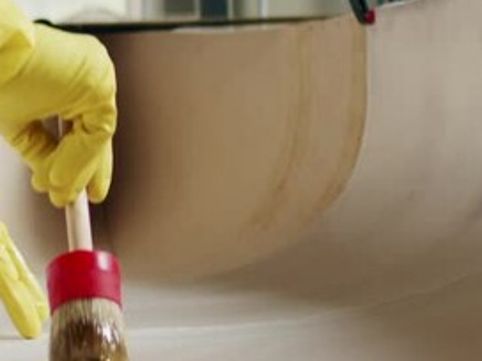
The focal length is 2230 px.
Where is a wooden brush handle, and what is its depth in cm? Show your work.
Location: (77, 213)
Edge pixels: (62, 119), (82, 248)
Apparent size = sqrt((82 - 62)**2 + (248 - 119)**2) = 131 px
Real size ~ 10.7 cm
Distance from the camera = focal length * real size / apparent size = 2230 * 10.7 / 131 = 182.1 cm
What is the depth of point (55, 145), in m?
1.834
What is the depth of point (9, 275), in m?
1.911
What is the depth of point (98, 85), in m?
1.747
